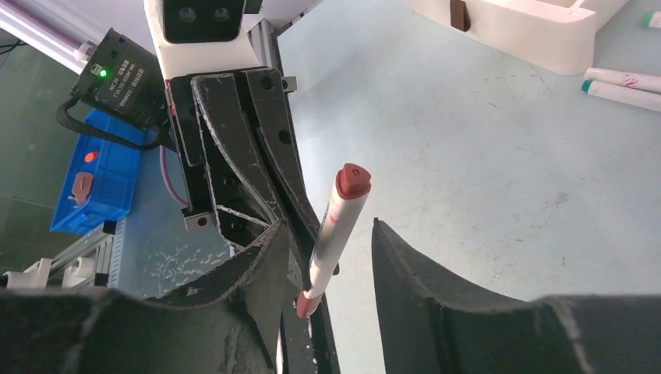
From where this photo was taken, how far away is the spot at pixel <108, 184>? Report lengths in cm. about 72.4 cm
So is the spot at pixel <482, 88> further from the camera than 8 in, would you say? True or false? true
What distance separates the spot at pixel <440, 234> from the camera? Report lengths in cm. about 35.2 cm
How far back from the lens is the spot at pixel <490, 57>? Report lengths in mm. about 387 mm
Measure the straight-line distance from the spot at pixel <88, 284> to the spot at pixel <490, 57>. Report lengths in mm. about 846 mm
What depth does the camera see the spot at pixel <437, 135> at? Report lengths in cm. about 39.2 cm
